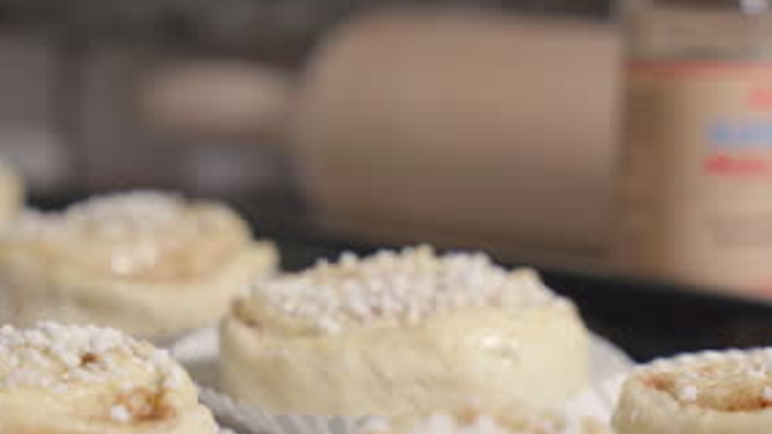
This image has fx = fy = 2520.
How far does the white label on jar located at column 713, row 174 sit from the frosted cinnamon roll located at column 6, row 427? Tell me briefly.

Straight line: 0.238 meters.

In this image, which is closer: the frosted cinnamon roll located at column 6, row 427 or the white label on jar? Answer in a sentence.

The frosted cinnamon roll sits closer.

